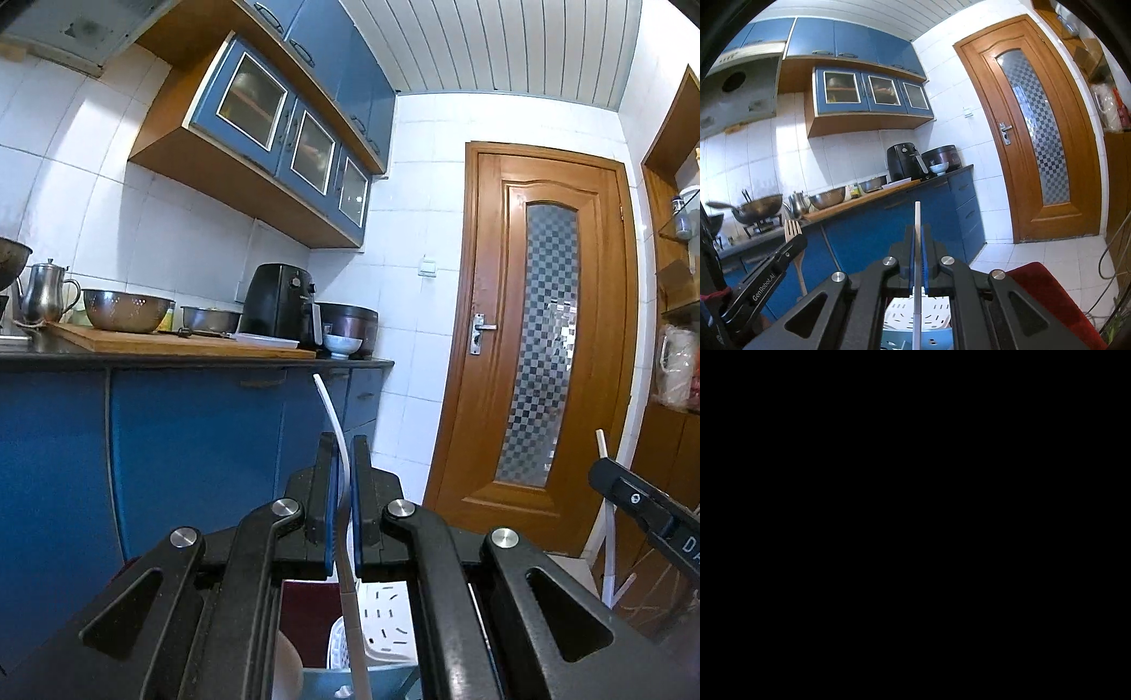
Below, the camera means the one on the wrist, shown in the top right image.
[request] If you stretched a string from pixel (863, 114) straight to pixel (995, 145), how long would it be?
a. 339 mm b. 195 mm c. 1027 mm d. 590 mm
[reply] c
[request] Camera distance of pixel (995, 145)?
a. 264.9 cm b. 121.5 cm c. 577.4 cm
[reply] b
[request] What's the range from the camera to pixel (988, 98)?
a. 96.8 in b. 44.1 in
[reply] b
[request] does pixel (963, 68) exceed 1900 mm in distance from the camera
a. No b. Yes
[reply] a
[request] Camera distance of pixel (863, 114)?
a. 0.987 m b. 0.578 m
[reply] a
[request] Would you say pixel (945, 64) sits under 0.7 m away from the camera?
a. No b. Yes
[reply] a
